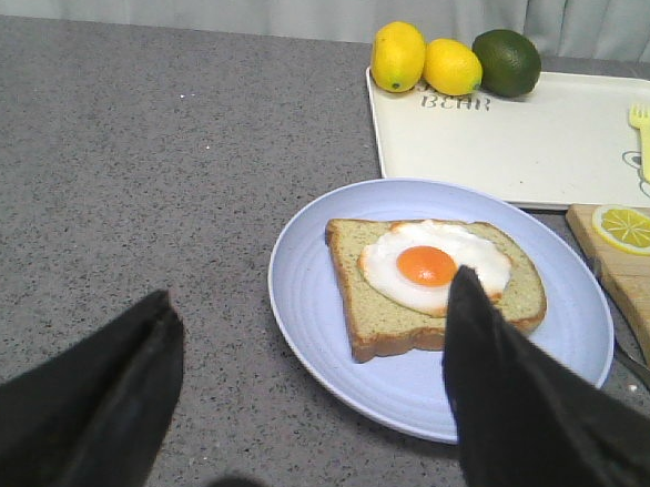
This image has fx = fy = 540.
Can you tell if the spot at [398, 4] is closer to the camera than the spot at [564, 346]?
no
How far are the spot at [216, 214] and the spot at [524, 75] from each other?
0.383 m
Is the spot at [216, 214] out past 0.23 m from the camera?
yes
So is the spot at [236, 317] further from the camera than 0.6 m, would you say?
no
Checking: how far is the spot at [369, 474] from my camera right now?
0.299 m
